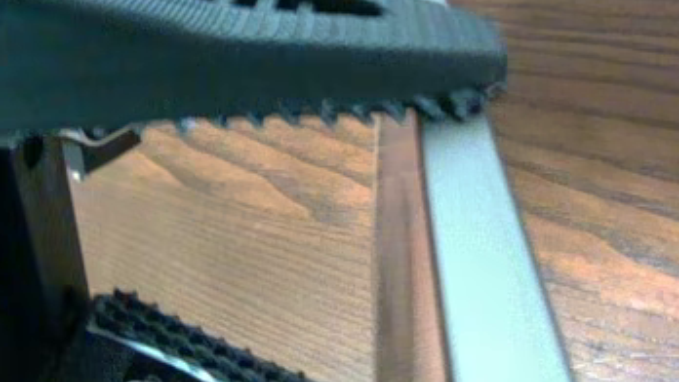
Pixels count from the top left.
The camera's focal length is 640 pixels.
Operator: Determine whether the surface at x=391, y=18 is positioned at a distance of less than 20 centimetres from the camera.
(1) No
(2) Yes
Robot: 2
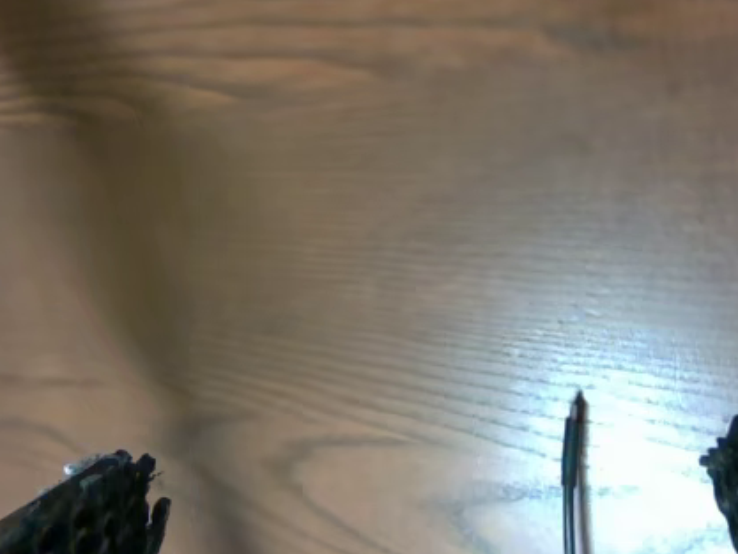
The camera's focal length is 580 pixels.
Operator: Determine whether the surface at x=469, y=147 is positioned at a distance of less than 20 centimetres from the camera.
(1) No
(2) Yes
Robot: 1
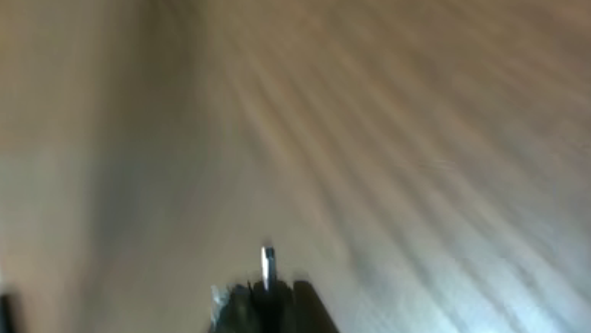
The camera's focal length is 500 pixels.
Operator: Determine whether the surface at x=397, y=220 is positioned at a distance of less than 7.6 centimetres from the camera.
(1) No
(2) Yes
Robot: 1
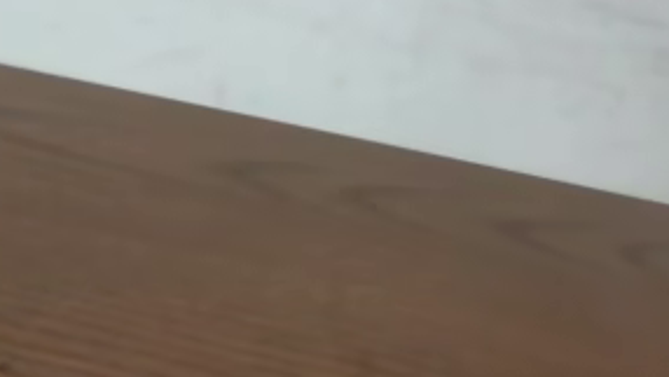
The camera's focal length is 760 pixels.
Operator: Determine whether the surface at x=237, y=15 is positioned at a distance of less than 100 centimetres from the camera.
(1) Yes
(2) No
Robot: 1
